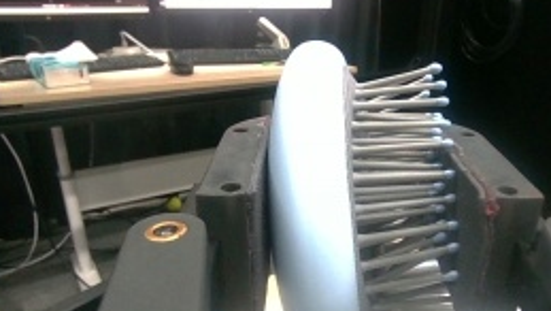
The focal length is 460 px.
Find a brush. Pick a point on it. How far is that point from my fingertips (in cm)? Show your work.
Where the fingertips would meet: pixel (346, 170), depth ~ 10.8 cm
Brush: pixel (364, 248), depth ~ 10.0 cm
Ahead = object depth - fingertip depth = 10.0 - 10.8 = -0.8 cm
Right of the fingertips ~ 0.4 cm
Down from the fingertips ~ 1.7 cm
Straight-line distance = sqrt(ahead**2 + right**2 + down**2) = sqrt((-0.8)**2 + 0.4**2 + 1.7**2) = 1.9 cm
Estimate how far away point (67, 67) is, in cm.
110.1
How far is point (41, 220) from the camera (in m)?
1.51
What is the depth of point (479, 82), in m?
1.49
